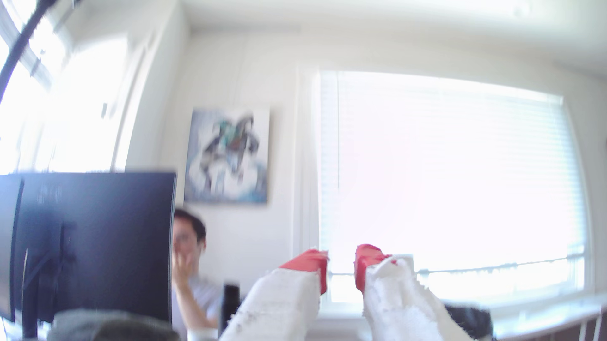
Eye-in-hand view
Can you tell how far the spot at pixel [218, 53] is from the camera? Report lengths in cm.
Its depth is about 130 cm.
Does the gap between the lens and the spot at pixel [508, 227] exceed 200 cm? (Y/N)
N.
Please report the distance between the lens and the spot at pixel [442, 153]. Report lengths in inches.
Close to 48 in.
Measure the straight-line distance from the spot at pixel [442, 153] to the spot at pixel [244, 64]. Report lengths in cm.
That's roughly 73 cm.
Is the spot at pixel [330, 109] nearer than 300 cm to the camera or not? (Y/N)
Y.
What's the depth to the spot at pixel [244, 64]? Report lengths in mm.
Approximately 1288 mm.
